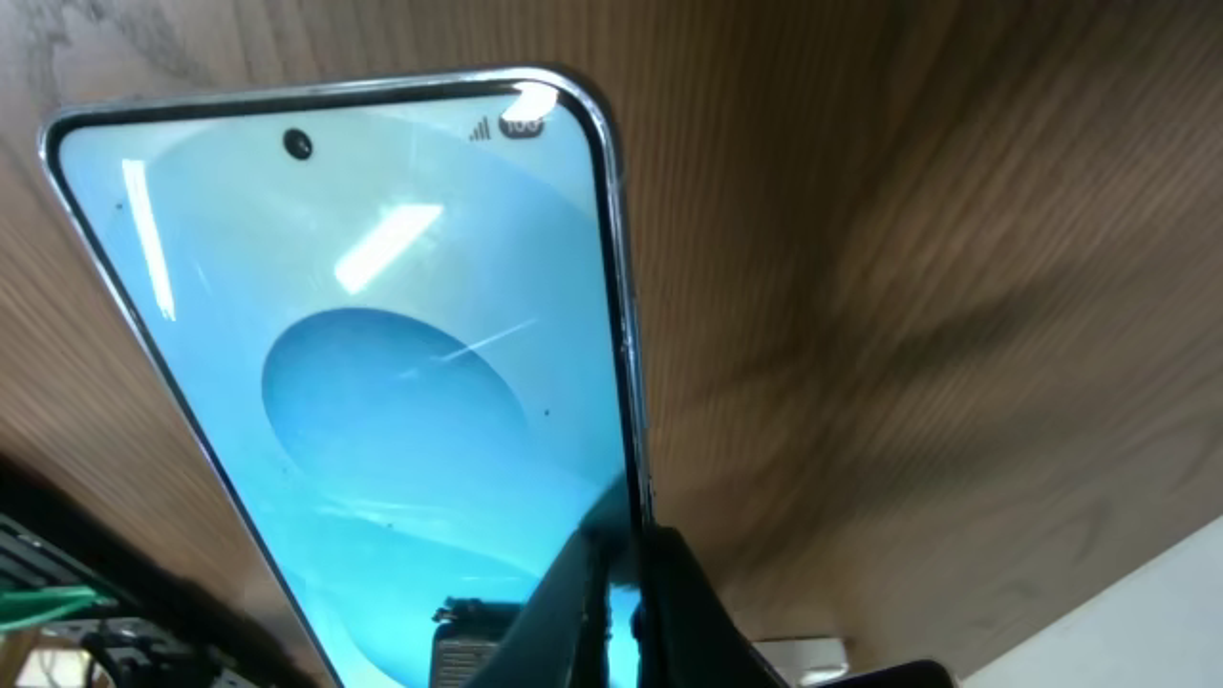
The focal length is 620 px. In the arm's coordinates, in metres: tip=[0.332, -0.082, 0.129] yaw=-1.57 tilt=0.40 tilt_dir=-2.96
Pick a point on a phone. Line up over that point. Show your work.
Phone: at (354, 237)
Spot straight below the gripper: (609, 564)
Gap right in the picture ≈ -0.029 m
Gap up in the picture ≈ 0.047 m
Picture right, in the arm's axes = (cos(yaw), sin(yaw)) = (cos(-1.57), sin(-1.57)) = (0.001, -1.000)
Picture up, in the arm's axes = (-sin(yaw), cos(yaw)) = (1.000, 0.001)
Move = gap right × picture right + gap up × picture up = -0.029 × (0.001, -1.000) + 0.047 × (1.000, 0.001) = (0.047, 0.029) m
New position = tip + move = (0.332, -0.082) + (0.047, 0.029) = (0.379, -0.053) m
Length of the move = √(0.047² + 0.029²) = 0.055 m
Lined up before the move (within 0.02 m)? 0.055 ≥ 0.02, so no
